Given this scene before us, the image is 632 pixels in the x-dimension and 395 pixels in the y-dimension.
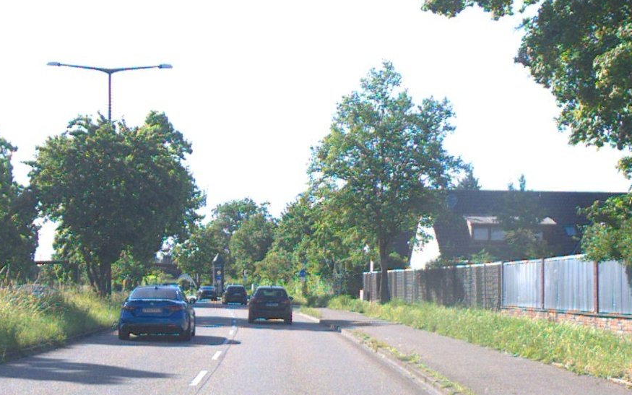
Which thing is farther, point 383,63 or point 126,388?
point 383,63

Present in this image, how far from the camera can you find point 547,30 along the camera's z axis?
15.1m

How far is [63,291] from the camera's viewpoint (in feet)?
118

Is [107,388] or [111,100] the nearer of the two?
[107,388]

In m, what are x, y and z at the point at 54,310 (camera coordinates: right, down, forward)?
(-7.47, 3.08, 33.15)

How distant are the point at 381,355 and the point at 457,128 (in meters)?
34.0

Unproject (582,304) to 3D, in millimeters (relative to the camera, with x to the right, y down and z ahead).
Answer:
(7830, 2986, 34167)

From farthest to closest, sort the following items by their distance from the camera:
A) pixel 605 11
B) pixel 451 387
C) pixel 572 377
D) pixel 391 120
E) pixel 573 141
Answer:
pixel 391 120 > pixel 572 377 > pixel 451 387 > pixel 573 141 > pixel 605 11

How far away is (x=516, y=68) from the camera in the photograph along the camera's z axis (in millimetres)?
14818

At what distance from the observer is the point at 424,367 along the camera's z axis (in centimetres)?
2114

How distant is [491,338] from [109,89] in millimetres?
36635

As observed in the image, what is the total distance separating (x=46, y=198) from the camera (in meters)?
51.1

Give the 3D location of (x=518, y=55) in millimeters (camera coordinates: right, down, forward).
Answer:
(2574, -1713, 14945)

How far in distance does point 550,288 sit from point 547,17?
875 inches

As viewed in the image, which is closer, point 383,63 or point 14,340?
point 14,340

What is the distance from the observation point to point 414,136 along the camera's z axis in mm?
58811

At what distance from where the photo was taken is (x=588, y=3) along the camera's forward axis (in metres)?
15.0

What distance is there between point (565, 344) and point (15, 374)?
32.0ft

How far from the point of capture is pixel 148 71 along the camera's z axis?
2369 inches

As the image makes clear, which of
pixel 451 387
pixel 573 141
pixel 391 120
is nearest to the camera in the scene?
pixel 573 141

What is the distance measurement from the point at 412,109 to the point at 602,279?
29533mm

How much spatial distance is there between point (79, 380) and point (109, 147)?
105 ft

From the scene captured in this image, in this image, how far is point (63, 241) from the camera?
50.4 meters
